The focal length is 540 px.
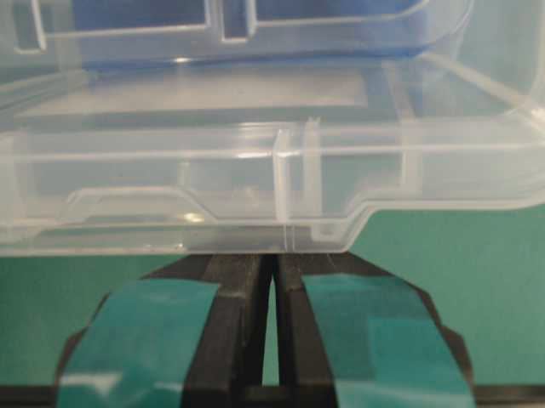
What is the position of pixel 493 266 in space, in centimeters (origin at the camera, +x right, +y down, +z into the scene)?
(12.1, 3.5, 28.3)

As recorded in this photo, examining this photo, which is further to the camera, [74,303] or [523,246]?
[74,303]

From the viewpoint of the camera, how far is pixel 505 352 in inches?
11.63

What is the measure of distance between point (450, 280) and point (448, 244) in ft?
0.068

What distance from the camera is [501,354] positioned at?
296 millimetres

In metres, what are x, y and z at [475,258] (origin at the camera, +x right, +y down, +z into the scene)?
(0.111, 0.031, 0.283)

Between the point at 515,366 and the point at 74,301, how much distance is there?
0.254 meters

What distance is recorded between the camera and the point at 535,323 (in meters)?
0.289

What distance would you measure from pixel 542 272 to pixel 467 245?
0.042m

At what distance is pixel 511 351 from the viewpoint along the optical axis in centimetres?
29.5

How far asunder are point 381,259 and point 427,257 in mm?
24

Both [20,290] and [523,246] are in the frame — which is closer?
[523,246]

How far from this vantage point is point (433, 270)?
28.8 cm

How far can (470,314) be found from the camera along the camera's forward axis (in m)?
0.292

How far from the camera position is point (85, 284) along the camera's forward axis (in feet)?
1.039

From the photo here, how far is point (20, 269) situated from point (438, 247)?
0.781 ft

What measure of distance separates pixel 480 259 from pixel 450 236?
0.066ft

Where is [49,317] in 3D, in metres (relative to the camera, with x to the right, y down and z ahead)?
(-0.128, 0.071, 0.325)

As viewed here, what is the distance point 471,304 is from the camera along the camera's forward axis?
0.290 m

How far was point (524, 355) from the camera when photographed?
0.966 ft
